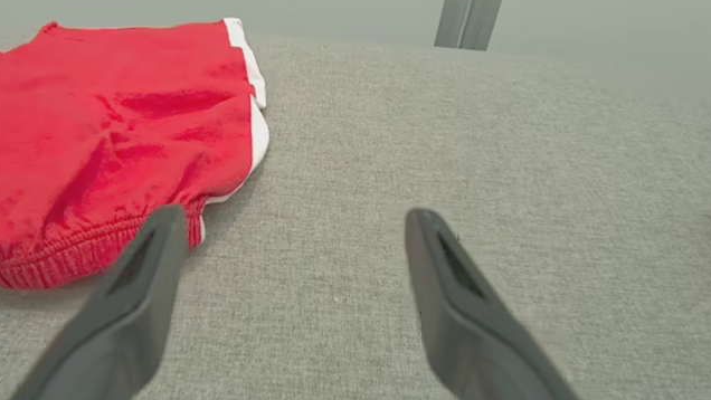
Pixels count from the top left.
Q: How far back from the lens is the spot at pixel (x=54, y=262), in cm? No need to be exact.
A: 19 centimetres.
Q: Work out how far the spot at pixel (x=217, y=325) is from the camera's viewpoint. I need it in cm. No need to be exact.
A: 21 centimetres.
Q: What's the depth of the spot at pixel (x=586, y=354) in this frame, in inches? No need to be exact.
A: 9 inches.
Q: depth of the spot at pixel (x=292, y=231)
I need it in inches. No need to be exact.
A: 10 inches.
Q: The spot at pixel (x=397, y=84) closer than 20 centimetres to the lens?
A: No.
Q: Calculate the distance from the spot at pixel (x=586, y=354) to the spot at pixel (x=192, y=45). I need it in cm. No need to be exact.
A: 31 centimetres.
